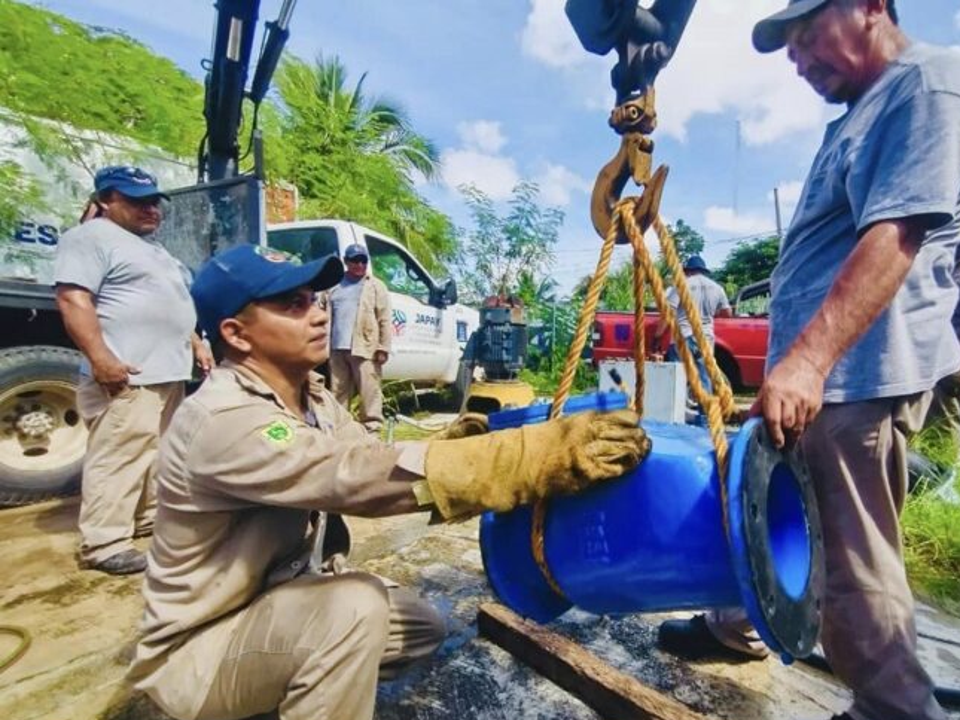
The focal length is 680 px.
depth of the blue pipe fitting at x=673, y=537 It's 1.334 m away.
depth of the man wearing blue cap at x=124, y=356 It's 2.670 m away.
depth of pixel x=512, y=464 It's 1.350 m away.
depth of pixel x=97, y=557 It's 2.567 m away.
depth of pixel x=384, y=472 It's 1.361 m away.
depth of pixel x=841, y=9 It's 1.465 m away.
